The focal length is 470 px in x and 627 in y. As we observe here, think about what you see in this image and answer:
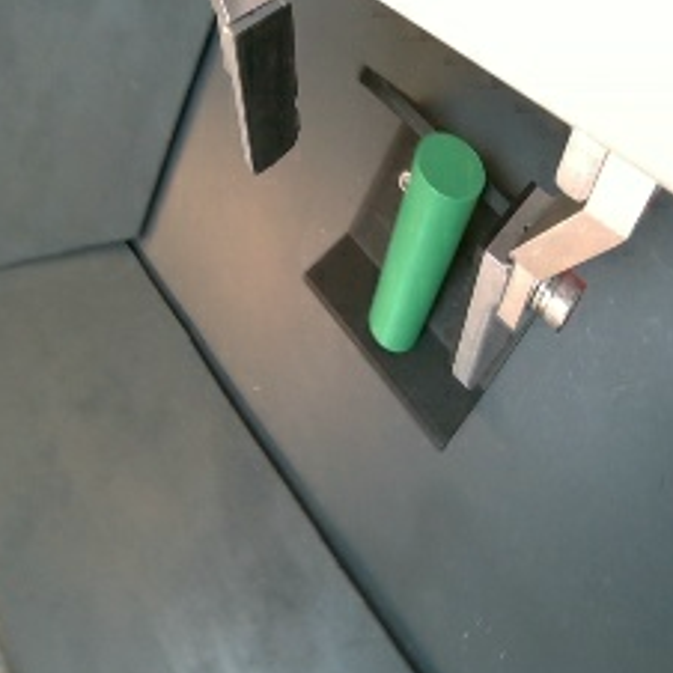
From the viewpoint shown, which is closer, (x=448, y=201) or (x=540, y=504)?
(x=448, y=201)

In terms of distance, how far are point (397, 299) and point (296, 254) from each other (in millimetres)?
119

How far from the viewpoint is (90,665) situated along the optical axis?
32.1cm

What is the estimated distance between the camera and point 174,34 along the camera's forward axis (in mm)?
354

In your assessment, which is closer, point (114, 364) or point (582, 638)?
point (582, 638)

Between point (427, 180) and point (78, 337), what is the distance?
33.3cm

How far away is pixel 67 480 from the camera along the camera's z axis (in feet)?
1.184

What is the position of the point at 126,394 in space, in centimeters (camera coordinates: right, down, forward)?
(-17.3, 3.6, 38.4)

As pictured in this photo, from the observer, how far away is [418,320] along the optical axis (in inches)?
10.32

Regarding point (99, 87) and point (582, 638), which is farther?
point (99, 87)

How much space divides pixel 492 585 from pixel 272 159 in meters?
0.246

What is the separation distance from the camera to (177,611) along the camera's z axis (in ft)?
1.089

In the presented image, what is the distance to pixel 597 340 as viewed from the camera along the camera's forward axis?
0.832 feet

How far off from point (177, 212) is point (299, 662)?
0.941ft

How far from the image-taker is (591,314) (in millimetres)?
253

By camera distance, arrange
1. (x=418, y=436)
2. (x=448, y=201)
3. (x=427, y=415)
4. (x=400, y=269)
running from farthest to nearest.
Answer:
1. (x=418, y=436)
2. (x=427, y=415)
3. (x=400, y=269)
4. (x=448, y=201)

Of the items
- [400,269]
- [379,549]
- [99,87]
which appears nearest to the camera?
[400,269]

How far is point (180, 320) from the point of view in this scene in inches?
16.40

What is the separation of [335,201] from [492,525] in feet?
0.631

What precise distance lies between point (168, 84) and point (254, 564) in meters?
0.289

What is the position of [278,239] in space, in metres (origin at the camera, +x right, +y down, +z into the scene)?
(-0.044, -0.055, 0.353)

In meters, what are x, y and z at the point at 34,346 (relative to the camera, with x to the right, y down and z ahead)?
(-0.259, 0.007, 0.397)

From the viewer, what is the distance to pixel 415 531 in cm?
32.2
